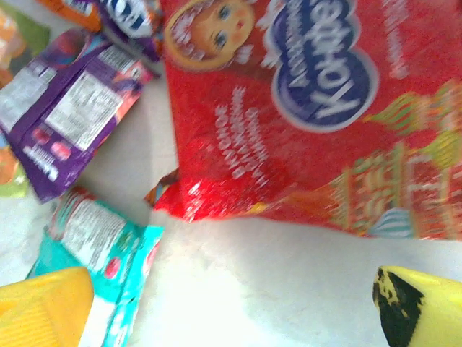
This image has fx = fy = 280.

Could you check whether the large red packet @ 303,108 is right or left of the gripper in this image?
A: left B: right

B

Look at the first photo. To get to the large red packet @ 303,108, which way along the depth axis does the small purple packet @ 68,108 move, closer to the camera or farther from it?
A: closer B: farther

A

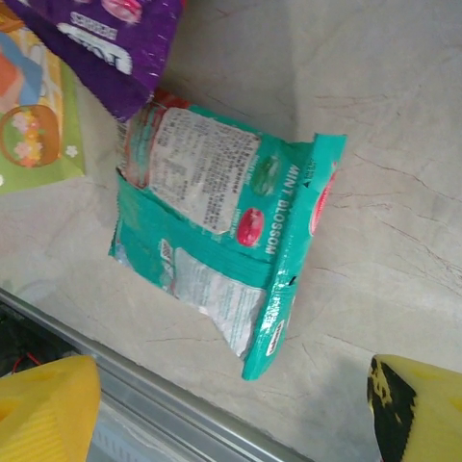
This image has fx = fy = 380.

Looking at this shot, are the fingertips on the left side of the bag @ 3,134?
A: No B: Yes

A

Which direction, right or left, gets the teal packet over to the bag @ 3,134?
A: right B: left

B

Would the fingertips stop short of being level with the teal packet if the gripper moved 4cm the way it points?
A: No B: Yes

B

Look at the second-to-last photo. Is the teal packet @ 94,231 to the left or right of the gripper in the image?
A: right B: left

B

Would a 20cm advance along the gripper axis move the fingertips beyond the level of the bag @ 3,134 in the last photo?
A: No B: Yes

B

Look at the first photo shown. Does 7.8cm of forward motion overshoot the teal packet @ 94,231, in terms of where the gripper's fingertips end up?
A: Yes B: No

B

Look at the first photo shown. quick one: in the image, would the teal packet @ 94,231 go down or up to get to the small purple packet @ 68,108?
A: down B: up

B

